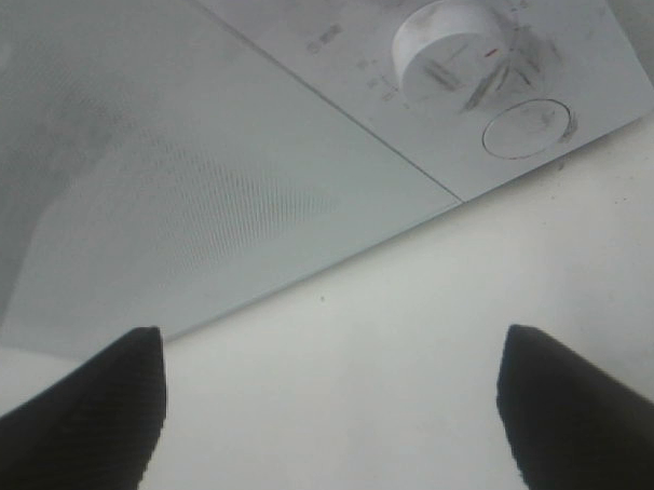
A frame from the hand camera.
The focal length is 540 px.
d(the surface at (269, 357), the surface at (646, 195)): 23.3 centimetres.
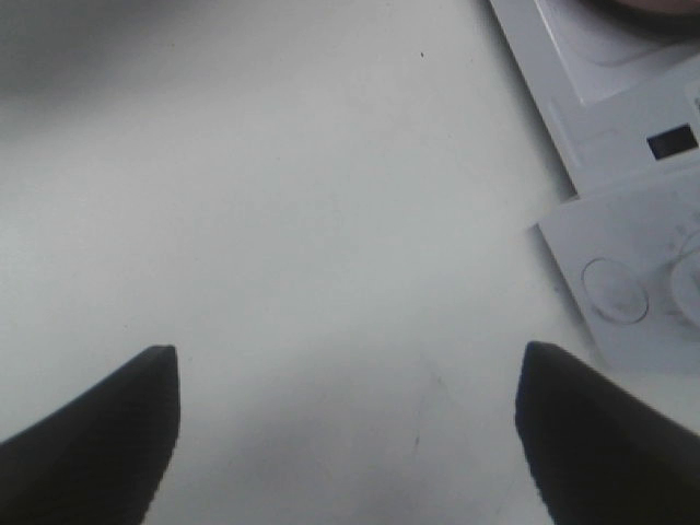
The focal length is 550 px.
d(the surface at (401, 95), the surface at (697, 307)): 17.6 centimetres.
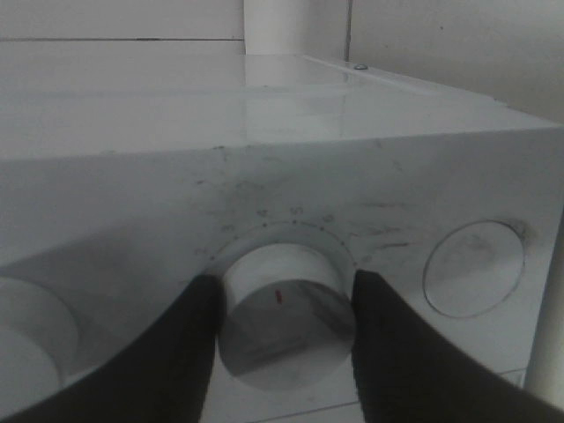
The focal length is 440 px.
d(the surface at (272, 47), the surface at (285, 366)): 61.7 centimetres.
